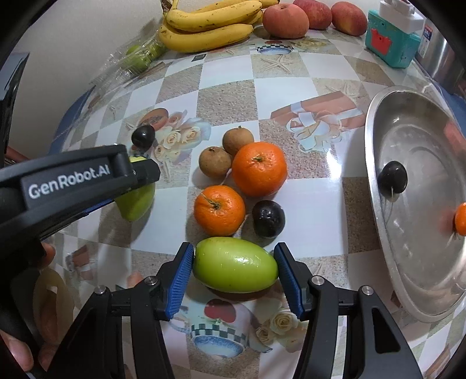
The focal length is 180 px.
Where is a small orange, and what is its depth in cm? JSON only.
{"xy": [219, 207], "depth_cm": 11.6}
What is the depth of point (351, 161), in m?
0.12
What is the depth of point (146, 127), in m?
0.17
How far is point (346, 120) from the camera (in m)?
0.13
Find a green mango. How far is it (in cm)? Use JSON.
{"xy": [227, 263], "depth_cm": 9.4}
